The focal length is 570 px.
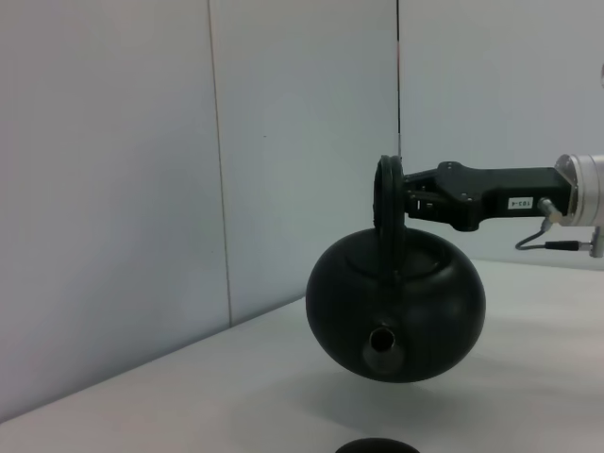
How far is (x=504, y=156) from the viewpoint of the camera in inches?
32.92

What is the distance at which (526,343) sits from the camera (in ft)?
1.800

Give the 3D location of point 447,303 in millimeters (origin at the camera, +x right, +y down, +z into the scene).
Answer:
(99, 49, 375)

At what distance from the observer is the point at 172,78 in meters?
0.558

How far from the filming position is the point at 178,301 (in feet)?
1.937

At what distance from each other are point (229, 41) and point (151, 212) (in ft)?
0.670

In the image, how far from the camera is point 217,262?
2.065ft

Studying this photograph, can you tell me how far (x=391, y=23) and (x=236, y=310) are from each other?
0.504 meters

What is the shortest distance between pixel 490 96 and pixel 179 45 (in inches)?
18.70

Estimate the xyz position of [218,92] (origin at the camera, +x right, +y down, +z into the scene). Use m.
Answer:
(-0.081, -0.144, 0.607)

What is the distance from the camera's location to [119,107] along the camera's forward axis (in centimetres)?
51.6

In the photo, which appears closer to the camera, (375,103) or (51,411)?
(51,411)

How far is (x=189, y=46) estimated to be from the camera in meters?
0.570

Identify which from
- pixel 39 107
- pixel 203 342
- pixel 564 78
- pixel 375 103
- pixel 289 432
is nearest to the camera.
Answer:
pixel 289 432

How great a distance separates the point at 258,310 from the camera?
690 mm

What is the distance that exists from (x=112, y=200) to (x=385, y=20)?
534 millimetres

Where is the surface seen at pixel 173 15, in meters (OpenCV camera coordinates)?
(-0.117, -0.204, 0.553)

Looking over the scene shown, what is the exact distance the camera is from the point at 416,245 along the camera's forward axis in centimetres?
39.9

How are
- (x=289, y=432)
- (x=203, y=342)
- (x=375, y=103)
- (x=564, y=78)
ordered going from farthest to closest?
(x=375, y=103) → (x=564, y=78) → (x=203, y=342) → (x=289, y=432)

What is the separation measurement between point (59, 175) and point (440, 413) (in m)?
0.354

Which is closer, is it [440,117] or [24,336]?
[24,336]

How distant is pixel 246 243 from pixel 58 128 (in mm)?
254

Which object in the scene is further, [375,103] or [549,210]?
[375,103]
